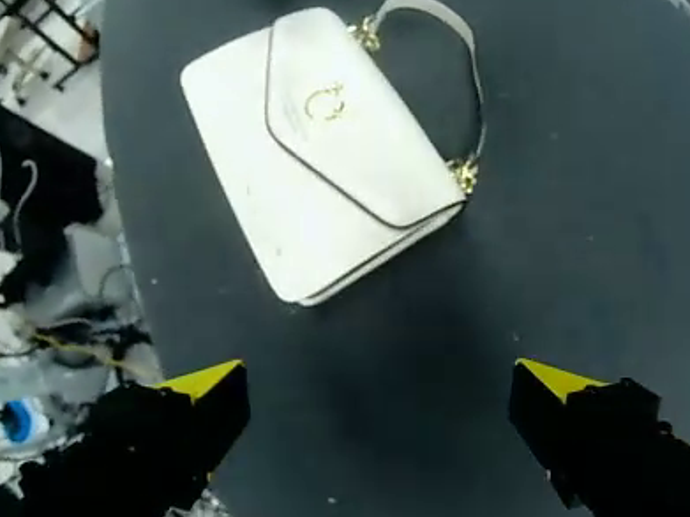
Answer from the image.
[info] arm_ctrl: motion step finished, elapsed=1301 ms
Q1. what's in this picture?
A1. a white handbag with gold-coloured hardware lies on a dark table in front of a black and yellow gripper, with a blurry jumble of stuff off to the left.

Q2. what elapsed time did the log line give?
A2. the elapsed time was 1301 ms.

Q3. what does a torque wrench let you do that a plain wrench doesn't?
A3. it lets you tighten a bolt to a specific torque.

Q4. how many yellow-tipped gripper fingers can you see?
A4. there are two of them.

Q5. Find out if the bag at <325, 170> is farther than 3.5 inches from the camera
Return a boolean.
A5. true

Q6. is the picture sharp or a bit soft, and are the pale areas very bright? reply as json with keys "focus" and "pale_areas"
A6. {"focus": "a bit soft", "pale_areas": "very bright"}

